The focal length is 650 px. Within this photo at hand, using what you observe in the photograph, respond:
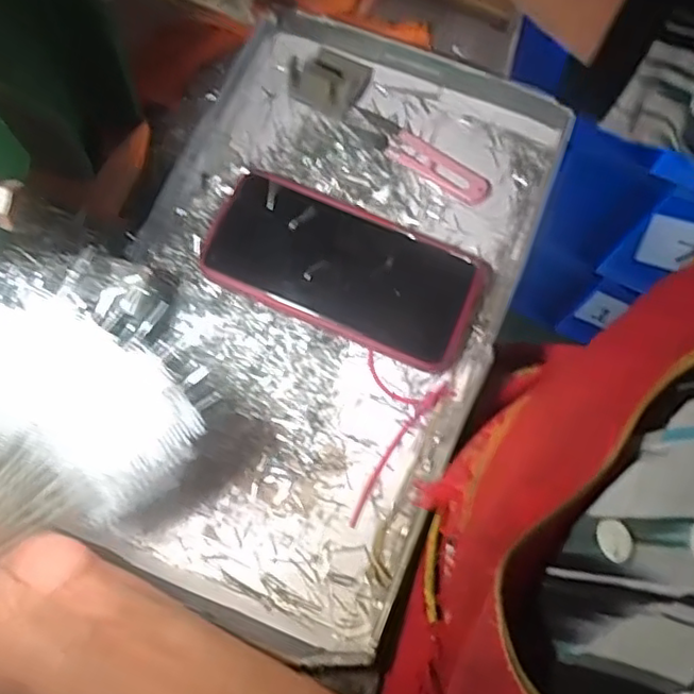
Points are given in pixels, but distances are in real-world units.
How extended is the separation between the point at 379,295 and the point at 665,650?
25.0cm

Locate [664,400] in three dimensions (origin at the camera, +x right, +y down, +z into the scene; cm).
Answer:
(9.9, 1.7, 20.6)

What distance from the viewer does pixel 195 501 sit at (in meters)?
0.359

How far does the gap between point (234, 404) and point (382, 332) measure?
0.312 ft

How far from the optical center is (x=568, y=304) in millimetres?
1056

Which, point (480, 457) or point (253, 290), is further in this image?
point (253, 290)

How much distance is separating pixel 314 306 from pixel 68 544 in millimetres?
189

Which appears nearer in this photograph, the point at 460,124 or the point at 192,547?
the point at 192,547

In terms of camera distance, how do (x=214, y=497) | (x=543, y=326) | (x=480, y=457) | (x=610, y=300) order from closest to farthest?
(x=480, y=457) < (x=214, y=497) < (x=610, y=300) < (x=543, y=326)

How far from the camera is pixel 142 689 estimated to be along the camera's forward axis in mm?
222

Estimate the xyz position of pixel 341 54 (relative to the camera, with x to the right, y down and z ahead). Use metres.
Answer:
(-0.004, -0.196, 0.446)

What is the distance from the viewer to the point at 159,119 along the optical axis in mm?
441

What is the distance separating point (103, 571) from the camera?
0.813ft

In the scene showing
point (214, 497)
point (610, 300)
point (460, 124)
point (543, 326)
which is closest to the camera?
point (214, 497)

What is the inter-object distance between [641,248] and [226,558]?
0.670m

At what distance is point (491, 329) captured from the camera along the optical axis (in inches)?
15.71

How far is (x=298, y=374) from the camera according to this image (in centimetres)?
38.5

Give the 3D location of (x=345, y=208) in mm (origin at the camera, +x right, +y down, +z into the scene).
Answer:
(-1, -84, 404)

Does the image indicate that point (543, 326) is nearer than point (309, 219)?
No

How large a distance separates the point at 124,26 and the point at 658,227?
61.8 centimetres

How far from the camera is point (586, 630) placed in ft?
0.682

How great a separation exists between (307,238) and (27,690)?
26.7cm

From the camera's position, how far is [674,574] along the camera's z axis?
18.5 cm
